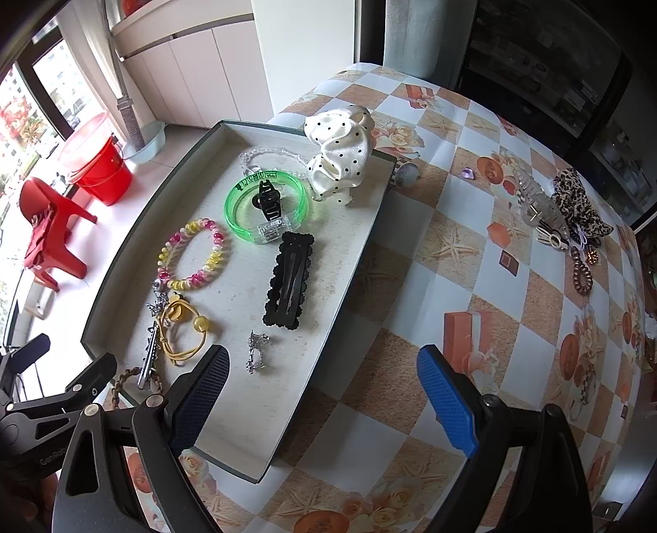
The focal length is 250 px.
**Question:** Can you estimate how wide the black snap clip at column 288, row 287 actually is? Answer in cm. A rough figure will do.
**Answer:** Approximately 3 cm.

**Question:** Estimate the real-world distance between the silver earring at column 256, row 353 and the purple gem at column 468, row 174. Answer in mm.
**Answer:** Close to 298 mm.

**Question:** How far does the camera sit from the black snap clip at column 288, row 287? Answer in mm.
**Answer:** Close to 197 mm.

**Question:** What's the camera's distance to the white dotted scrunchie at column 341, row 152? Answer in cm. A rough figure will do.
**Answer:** 17 cm from the camera.

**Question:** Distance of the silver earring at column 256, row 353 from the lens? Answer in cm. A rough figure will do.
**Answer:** 19 cm from the camera.

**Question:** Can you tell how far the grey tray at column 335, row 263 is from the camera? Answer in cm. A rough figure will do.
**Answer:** It's 21 cm away.

